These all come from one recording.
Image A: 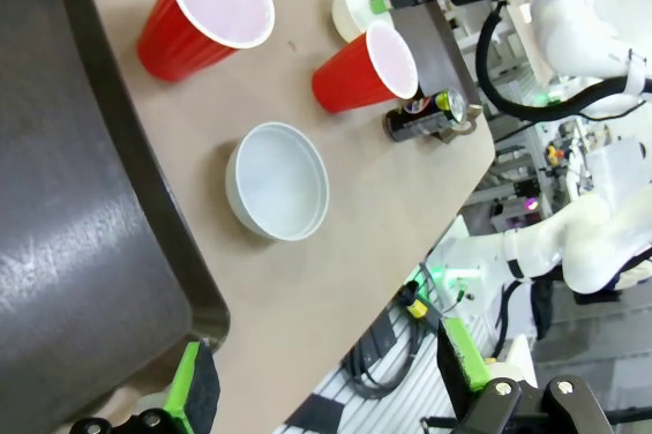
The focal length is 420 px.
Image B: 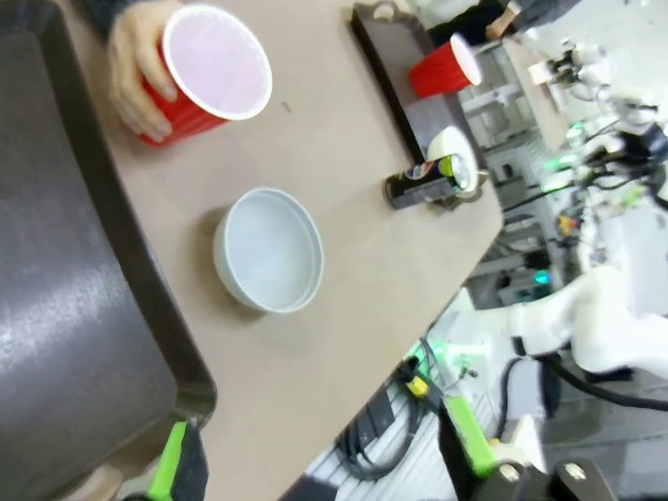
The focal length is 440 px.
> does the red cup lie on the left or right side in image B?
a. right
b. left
a.
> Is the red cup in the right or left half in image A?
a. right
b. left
b.
